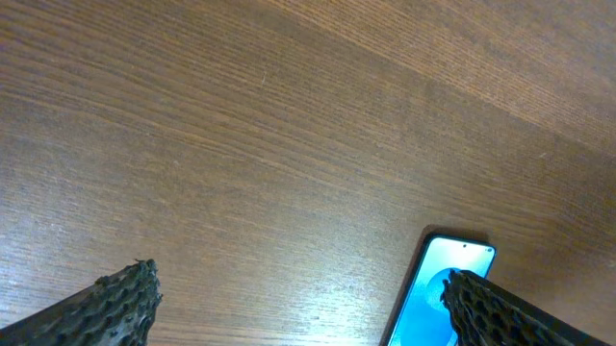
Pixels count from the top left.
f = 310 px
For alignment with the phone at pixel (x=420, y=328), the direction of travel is right.
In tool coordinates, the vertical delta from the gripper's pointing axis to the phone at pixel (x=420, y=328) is 19.5 cm down.
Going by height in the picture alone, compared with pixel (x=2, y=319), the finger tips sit higher.
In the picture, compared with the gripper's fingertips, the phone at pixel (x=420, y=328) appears lower.
